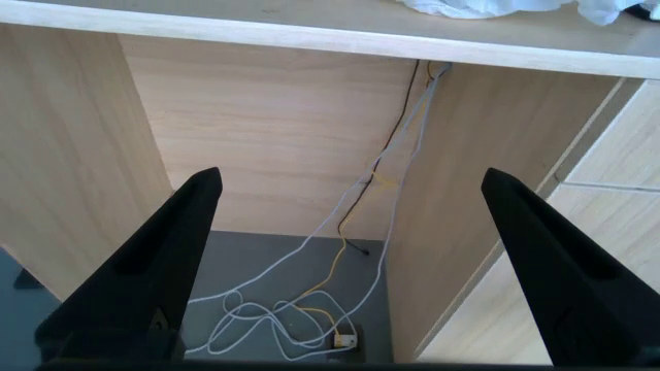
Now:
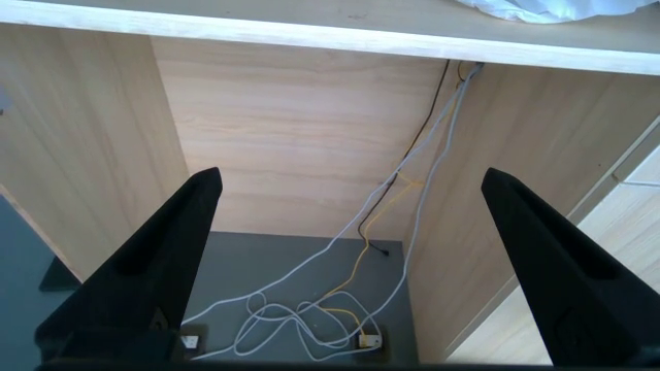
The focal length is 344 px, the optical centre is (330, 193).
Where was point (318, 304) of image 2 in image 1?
[294, 303]
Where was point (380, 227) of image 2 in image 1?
[357, 226]
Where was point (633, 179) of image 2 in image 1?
[573, 180]
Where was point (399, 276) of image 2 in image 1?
[374, 275]
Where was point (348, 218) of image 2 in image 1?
[324, 217]
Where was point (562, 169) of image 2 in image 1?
[514, 168]
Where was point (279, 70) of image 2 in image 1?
[250, 68]
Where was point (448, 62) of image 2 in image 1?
[417, 61]
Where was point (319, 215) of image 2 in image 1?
[297, 214]
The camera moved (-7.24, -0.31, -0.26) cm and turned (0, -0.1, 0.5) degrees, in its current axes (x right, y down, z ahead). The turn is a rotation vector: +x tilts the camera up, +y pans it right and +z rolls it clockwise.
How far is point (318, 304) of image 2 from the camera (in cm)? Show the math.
Same point in image 1: (294, 303)
Lens distortion: small
With the camera's turn undone = (294, 303) rotated by (0, 0.1, -0.5) degrees = (296, 303)
Disparity in x = 296 - 318 = -22 px
Pixels from centre = 296 - 330 = -34 px
Depth = (focal length * move right - pixels from centre * move ahead) / disparity = (344 * (-7.24) - (-34) * (-0.26)) / (-22) = (-2490.56 - 8.84) / (-22) = -2499.4 / (-22) = 113.6 cm
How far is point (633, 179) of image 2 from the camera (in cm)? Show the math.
Same point in image 1: (573, 180)
Lens distortion: small
With the camera's turn undone = (573, 180) rotated by (0, 0.1, -0.5) degrees = (574, 178)
Disparity in x = 574 - 633 = -59 px
Pixels from centre = 574 - 330 = 244 px
Depth = (focal length * move right - pixels from centre * move ahead) / disparity = (344 * (-7.24) - 244 * (-0.26)) / (-59) = (-2490.56 - (-63.44)) / (-59) = -2427.12 / (-59) = 41.1 cm
